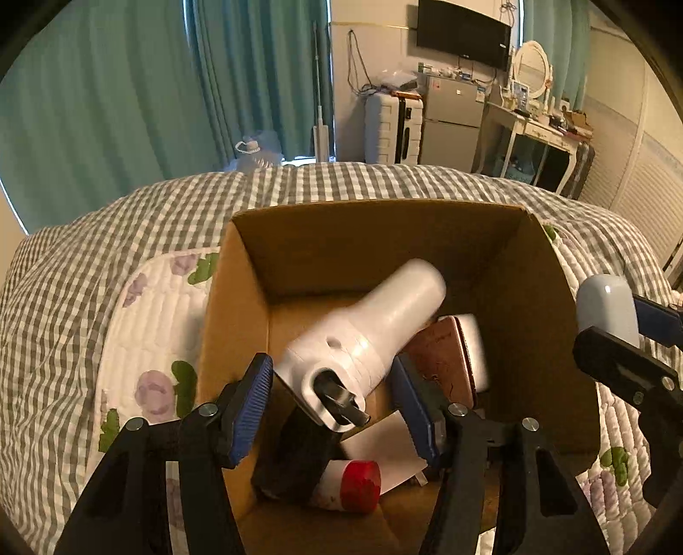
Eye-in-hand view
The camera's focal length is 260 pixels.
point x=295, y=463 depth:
13cm.
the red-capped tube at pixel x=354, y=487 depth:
12cm.
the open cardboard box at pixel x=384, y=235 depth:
18cm.
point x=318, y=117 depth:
161cm.
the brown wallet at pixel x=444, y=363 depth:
16cm.
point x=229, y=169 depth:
127cm.
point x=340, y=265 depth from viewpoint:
21cm.
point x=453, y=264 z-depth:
21cm.
